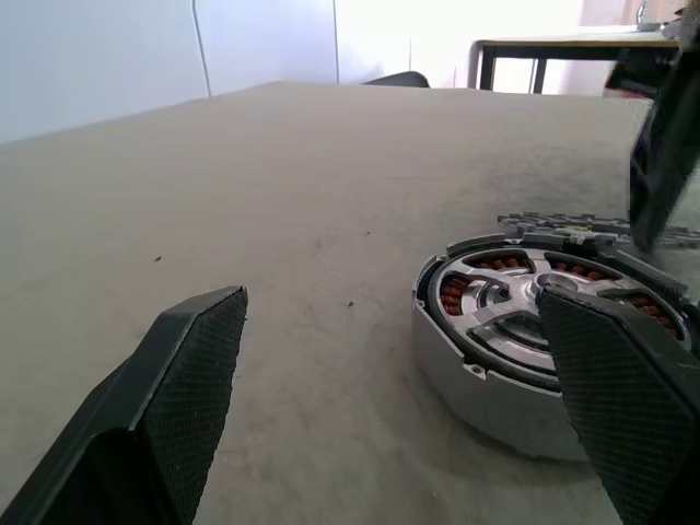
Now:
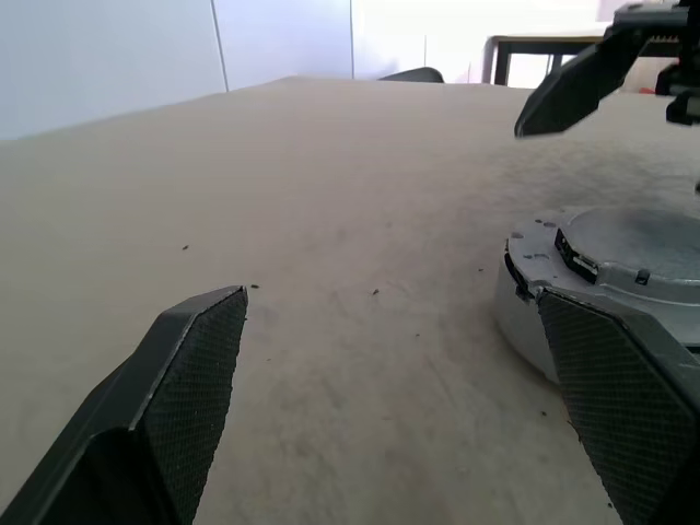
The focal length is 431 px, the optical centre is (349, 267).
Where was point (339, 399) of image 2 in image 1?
[308, 419]
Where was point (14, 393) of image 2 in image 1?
out of view
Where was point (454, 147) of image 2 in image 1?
[435, 152]
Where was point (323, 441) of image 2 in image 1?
[289, 464]
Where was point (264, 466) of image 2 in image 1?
[227, 492]
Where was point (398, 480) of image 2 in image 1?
[366, 505]
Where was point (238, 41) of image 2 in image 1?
[221, 45]
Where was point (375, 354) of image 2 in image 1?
[347, 370]
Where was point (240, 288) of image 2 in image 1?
on the gripper
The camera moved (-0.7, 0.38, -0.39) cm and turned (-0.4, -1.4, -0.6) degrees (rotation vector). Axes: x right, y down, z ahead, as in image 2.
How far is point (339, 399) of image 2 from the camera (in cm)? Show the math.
Match in image 1: (308, 419)
Lens distortion: small
Without the rotation = (308, 419) rotated by (0.4, 1.4, 0.6) degrees = (317, 415)
Parallax in x = 317 - 339 = -22 px
Pixels from centre = 317 - 349 = -32 px
Depth = (focal length * move right - pixels from centre * move ahead) / parallax = (431 * (-0.7) - (-32) * (-0.39)) / (-22) = (-301.7 - 12.48) / (-22) = -314.18 / (-22) = 14.3 cm
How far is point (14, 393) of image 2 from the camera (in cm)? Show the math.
Match in image 1: out of view, so can't triangulate
Depth: about 15.2 cm
